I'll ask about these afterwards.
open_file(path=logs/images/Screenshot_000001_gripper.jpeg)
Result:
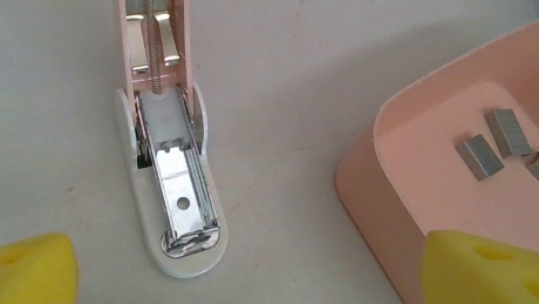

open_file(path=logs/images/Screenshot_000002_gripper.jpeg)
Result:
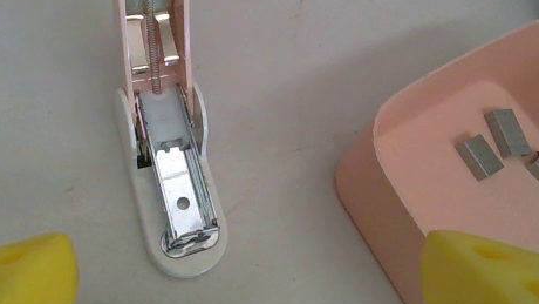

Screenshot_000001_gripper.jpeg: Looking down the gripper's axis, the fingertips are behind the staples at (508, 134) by 11.0 cm.
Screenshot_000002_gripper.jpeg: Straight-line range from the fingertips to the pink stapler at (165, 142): 6.7 cm.
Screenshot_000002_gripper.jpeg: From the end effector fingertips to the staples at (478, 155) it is 14.7 cm.
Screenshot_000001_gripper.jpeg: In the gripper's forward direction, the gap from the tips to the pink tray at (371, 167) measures 5.3 cm.
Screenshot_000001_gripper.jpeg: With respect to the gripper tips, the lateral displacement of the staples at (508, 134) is 12.0 cm to the right.
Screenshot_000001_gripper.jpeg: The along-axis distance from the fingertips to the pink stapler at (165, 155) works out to 5.7 cm.
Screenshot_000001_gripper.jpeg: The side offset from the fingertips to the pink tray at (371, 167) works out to 4.0 cm to the right.
